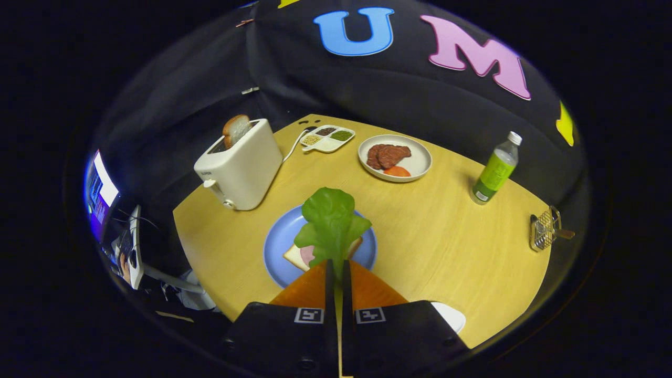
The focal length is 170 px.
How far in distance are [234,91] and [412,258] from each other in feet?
3.66

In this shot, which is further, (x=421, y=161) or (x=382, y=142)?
(x=382, y=142)

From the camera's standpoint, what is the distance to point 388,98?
0.51m

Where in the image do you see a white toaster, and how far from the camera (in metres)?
(241, 166), 0.303 metres

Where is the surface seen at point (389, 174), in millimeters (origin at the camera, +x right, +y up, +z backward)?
(117, 61, -403)

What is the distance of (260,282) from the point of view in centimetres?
25.9

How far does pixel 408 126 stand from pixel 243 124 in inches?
21.20

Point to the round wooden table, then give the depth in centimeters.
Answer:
[446,235], 29.0 centimeters

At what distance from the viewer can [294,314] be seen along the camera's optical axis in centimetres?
6.1

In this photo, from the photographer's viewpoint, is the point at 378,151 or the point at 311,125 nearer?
the point at 378,151

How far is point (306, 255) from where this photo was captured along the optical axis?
258 mm

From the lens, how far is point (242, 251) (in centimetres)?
30.6

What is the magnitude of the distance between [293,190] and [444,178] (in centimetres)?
38.9

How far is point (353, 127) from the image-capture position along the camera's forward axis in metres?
0.61

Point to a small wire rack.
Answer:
[545,229]

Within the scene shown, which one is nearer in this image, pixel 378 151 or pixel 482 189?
pixel 482 189

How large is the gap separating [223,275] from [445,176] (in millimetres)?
601

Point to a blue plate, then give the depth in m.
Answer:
(275, 247), 0.282 m

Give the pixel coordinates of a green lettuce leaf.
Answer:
(331, 221)

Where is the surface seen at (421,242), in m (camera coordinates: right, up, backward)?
(0.152, -0.101, -0.291)

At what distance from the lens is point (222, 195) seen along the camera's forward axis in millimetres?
323

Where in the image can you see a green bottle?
(496, 170)

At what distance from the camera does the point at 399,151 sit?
1.434 feet
